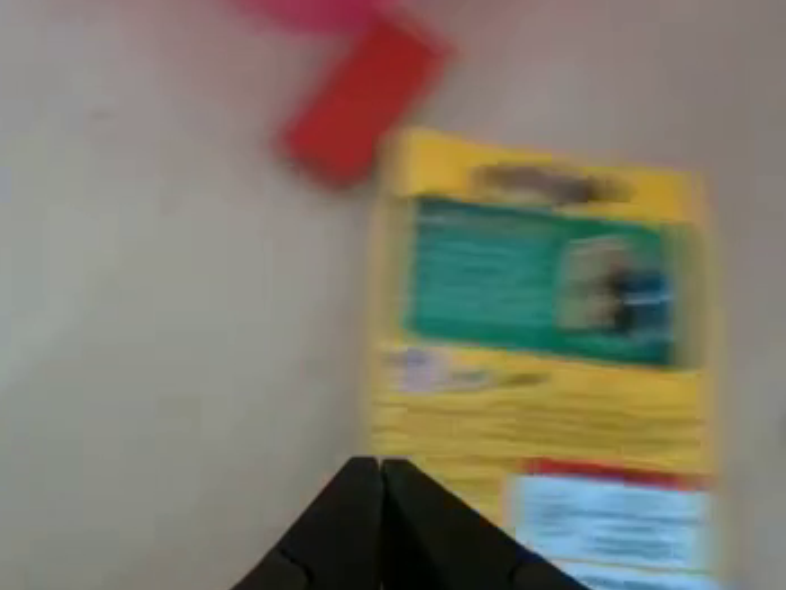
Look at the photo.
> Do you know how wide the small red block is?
0.8 inches.
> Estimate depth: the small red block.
7.3 inches.
